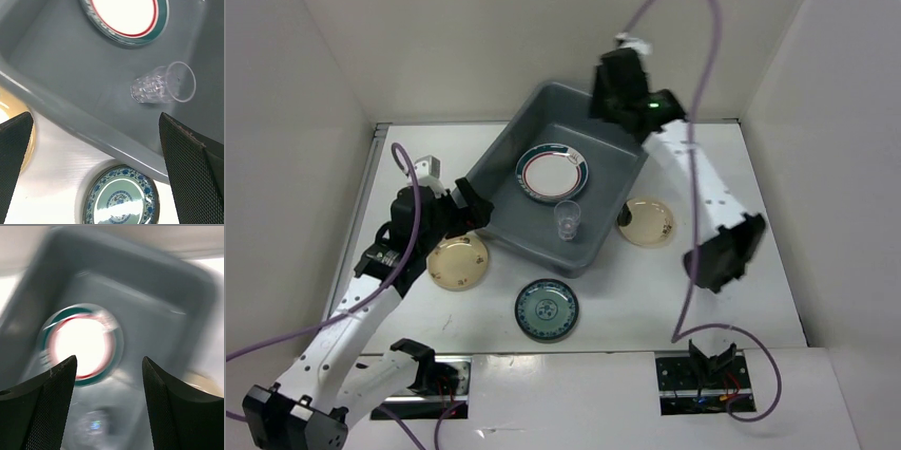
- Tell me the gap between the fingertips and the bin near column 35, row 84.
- about 3.2 inches
